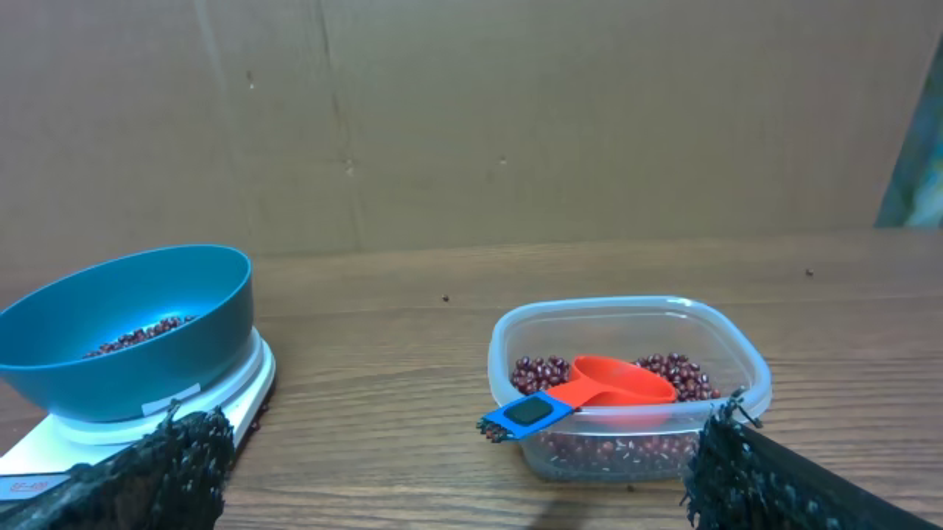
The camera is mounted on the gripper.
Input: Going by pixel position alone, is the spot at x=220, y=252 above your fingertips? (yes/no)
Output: Yes.
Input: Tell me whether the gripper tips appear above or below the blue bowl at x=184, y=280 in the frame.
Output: Below.
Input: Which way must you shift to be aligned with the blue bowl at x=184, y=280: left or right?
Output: Left.
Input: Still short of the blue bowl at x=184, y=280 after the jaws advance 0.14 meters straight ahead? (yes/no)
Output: Yes.
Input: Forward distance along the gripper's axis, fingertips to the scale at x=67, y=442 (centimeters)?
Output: 17.2 centimeters.
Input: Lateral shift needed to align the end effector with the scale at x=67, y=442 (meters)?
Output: Left: 0.277 meters.
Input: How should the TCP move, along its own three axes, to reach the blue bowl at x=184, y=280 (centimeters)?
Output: Left: 25.4 centimeters, down: 11.9 centimeters, forward: 30.5 centimeters.
